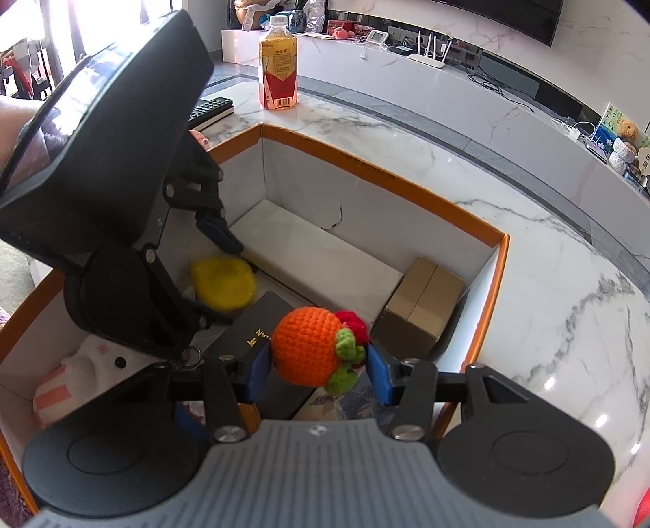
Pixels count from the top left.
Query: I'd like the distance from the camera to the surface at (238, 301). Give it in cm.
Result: The surface at (238, 301) sits about 22.7 centimeters away.
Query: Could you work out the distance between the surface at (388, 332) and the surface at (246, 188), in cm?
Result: Roughly 17.4 centimeters.
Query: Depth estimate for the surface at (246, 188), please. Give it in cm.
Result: The camera is 26.4 centimeters from the surface at (246, 188).
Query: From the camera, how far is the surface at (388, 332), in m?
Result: Maybe 0.217 meters.
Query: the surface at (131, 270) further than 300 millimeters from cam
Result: No
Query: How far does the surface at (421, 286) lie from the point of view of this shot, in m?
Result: I'd estimate 0.214 meters.
